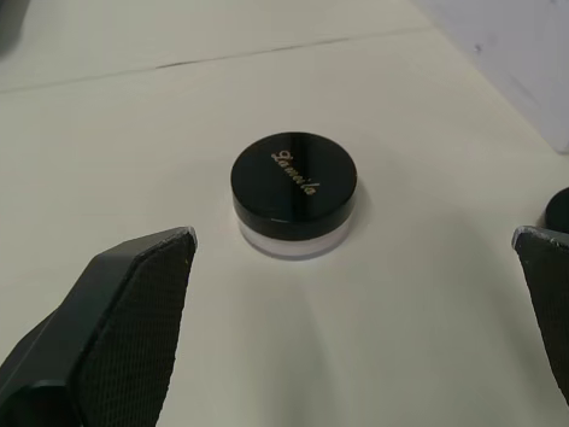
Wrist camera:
Please determine how far apart the point at [467, 223] and the point at [275, 343] are. [cm] 10 centimeters
Please determine how far apart the point at [346, 417] and the point at [452, 234] are. [cm] 9 centimeters
Please determine how far apart the point at [468, 93] and the point at [357, 224] are. [cm] 12 centimeters
Is the point at [346, 417] at less than 7 centimeters from the camera? Return a boolean. false
Of the point at [564, 276] and the point at [467, 223], which is a longer way from the camera? the point at [467, 223]
nearer the camera? the point at [357, 224] or the point at [275, 343] the point at [275, 343]
The point at [452, 234] or the point at [468, 93], farther from camera? the point at [468, 93]
